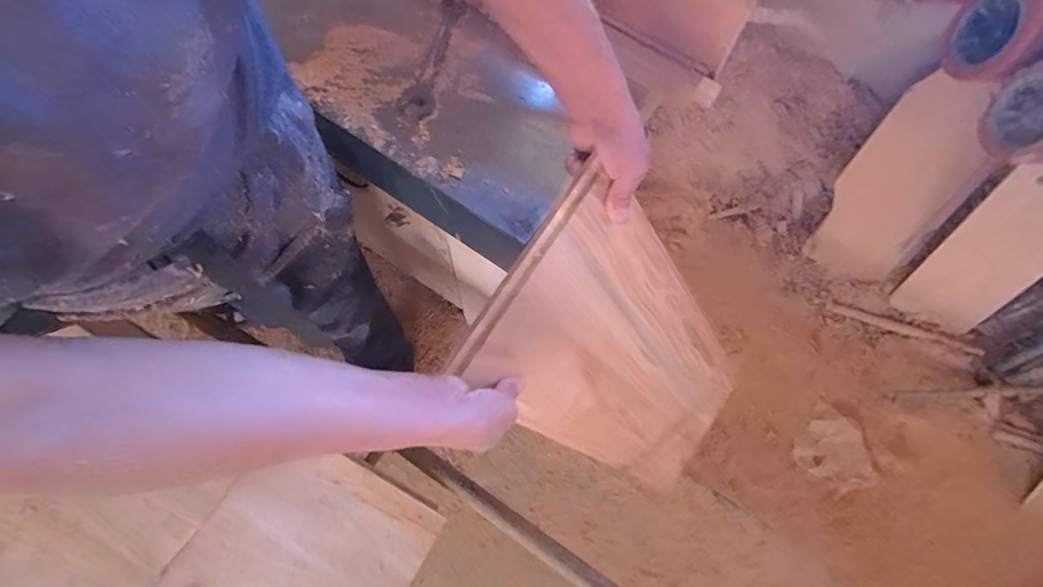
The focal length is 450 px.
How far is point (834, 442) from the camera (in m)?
1.18
